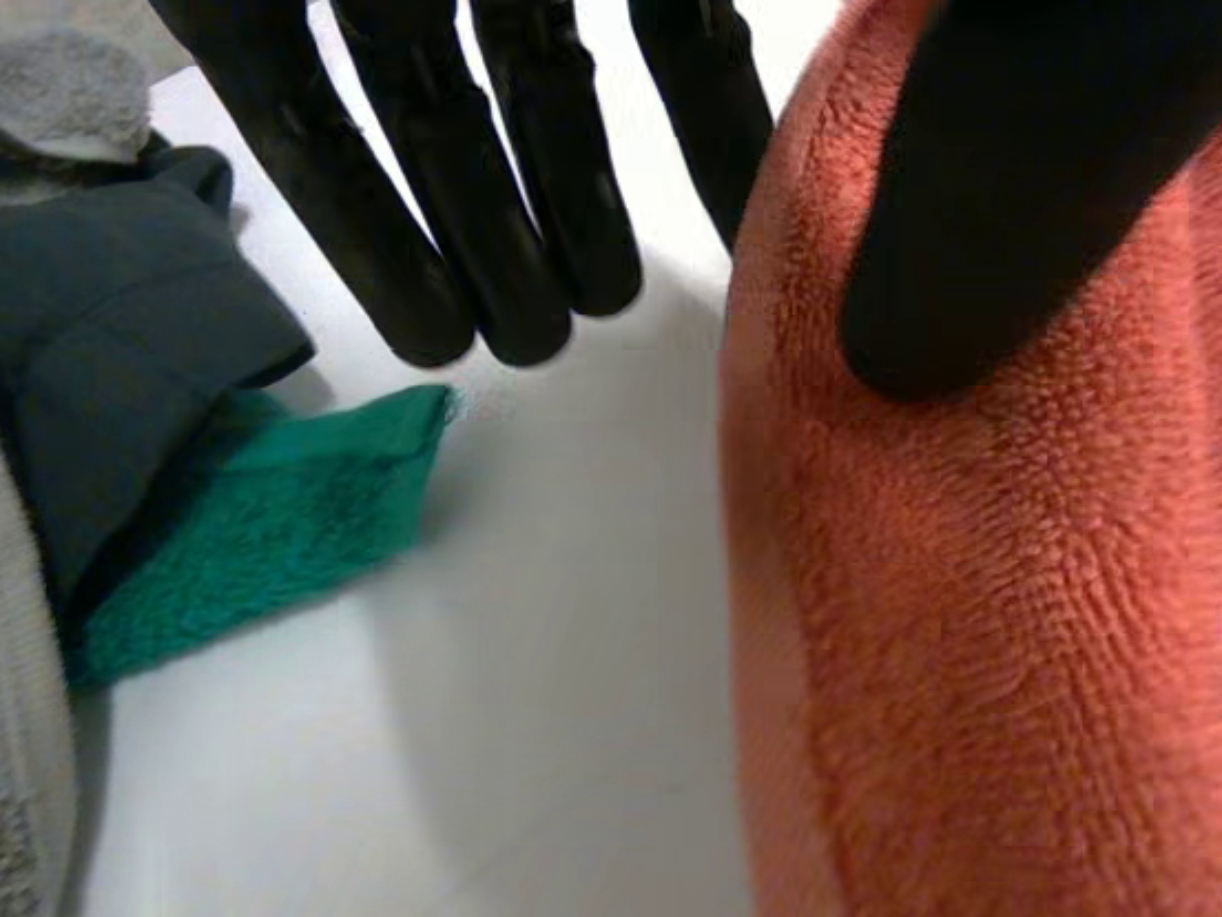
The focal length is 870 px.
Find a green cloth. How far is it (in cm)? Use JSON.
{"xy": [257, 517], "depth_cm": 16.2}
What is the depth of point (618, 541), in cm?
14.7
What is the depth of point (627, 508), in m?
0.151
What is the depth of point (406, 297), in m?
0.122
